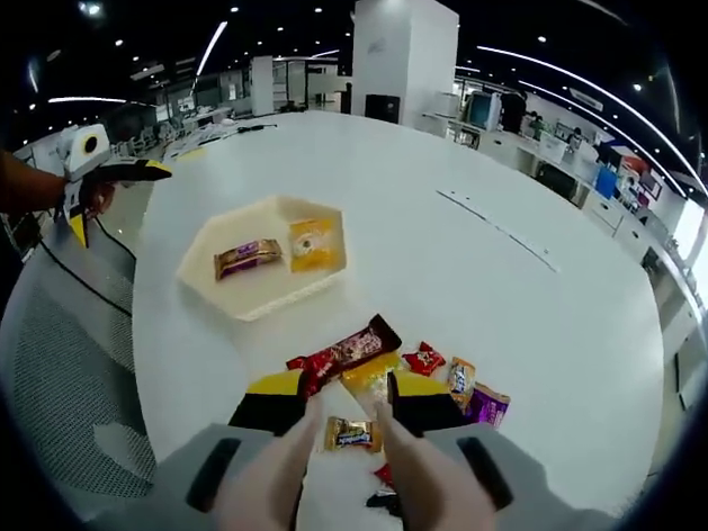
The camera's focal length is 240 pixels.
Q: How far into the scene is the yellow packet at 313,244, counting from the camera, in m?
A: 0.272 m
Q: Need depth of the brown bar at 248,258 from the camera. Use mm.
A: 254 mm
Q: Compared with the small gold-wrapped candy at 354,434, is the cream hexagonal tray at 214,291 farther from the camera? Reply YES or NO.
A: YES
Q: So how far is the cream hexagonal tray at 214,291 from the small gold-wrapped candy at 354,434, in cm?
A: 20.8 cm
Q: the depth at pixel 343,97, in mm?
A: 2994 mm
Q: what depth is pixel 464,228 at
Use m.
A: 0.362 m
